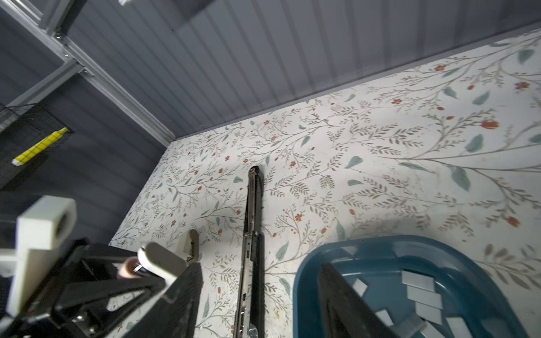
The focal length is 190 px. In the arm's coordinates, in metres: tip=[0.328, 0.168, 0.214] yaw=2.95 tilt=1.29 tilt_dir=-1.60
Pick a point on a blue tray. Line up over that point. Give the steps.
Blue tray: pixel (474, 299)
Where the gripper would land: (343, 324)
Gap right in the picture ≈ 0.120 m
Gap up in the picture ≈ 0.006 m
Picture right, in the arm's axes = (cos(yaw), sin(yaw)) = (cos(2.95), sin(2.95)) = (-0.982, 0.190)
Picture up, in the arm's axes = (-sin(yaw), cos(yaw)) = (-0.190, -0.982)
Move = gap right · picture right + gap up · picture up = 0.120 · (-0.982, 0.190) + 0.006 · (-0.190, -0.982) = (-0.119, 0.017) m
Target = tip + move = (0.328, 0.168) + (-0.119, 0.017) = (0.209, 0.185) m
Distance to move = √((-0.119)² + 0.017²) = 0.120 m
Lined up already (within 0.02 m)? 0.120 ≥ 0.02, so no
